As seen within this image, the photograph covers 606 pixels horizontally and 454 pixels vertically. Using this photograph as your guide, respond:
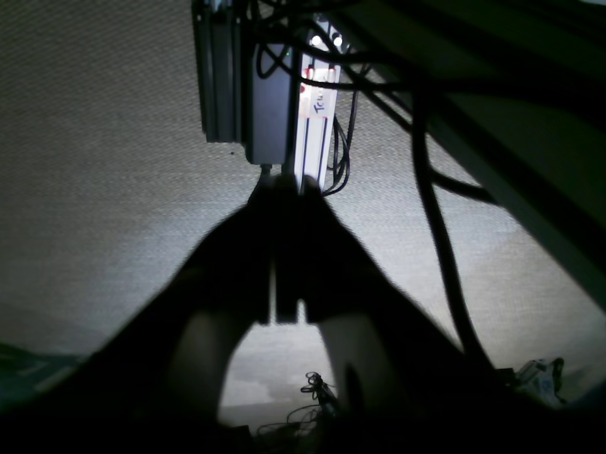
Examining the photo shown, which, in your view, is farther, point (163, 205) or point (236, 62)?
point (163, 205)

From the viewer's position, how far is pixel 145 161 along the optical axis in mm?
626

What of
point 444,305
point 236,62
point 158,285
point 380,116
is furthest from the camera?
point 444,305

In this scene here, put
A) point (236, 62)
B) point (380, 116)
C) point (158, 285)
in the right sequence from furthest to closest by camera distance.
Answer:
point (158, 285), point (380, 116), point (236, 62)

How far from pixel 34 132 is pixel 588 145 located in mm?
720

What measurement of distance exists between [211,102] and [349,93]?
24.0cm

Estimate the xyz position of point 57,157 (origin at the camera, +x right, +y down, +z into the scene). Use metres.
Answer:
(-0.442, -0.125, 0.596)

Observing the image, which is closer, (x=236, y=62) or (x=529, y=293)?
(x=236, y=62)

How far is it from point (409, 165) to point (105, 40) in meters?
0.58

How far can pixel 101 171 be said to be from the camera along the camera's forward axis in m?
0.63

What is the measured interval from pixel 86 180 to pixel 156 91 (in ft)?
0.77

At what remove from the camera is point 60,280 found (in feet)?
2.62

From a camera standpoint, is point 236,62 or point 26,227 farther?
point 26,227

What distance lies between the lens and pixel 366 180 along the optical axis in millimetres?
736

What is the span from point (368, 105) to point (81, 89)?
47.9 cm

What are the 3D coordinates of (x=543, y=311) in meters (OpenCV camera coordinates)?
(0.844, 0.300, 1.235)

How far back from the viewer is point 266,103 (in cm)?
53.7

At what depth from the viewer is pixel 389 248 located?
889 mm

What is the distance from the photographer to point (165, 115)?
22.61 inches

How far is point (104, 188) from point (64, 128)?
127 mm

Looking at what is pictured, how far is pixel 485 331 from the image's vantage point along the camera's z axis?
1.27m

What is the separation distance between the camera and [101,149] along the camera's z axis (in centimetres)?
59.7

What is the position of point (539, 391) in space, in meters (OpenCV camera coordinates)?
(1.157, 0.808, 1.708)
